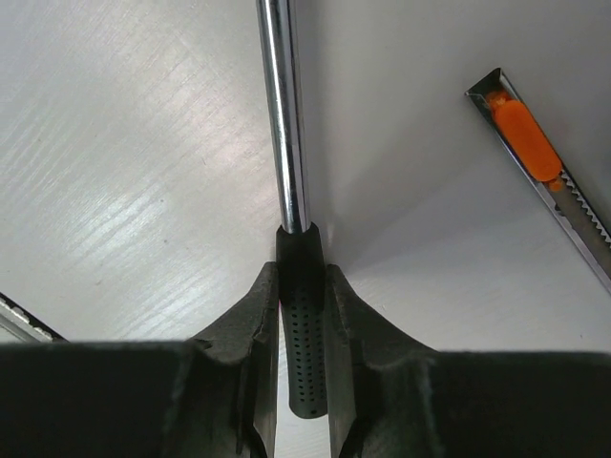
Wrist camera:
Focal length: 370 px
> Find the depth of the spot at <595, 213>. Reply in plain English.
From where the picture was taken, the spot at <595, 213> is about 0.125 m away.
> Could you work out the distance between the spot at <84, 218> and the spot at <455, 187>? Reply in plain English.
A straight line from the spot at <84, 218> to the spot at <455, 187> would be 0.148 m long.
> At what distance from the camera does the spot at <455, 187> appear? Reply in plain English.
The range from the camera to the spot at <455, 187> is 0.128 m.
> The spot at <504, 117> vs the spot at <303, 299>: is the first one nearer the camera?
yes
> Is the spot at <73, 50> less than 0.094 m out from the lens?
no
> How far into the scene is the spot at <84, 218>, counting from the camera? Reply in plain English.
Measured from the camera, the spot at <84, 218> is 0.156 m away.
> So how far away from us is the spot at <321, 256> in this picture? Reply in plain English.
In this image, the depth of the spot at <321, 256> is roughly 0.138 m.
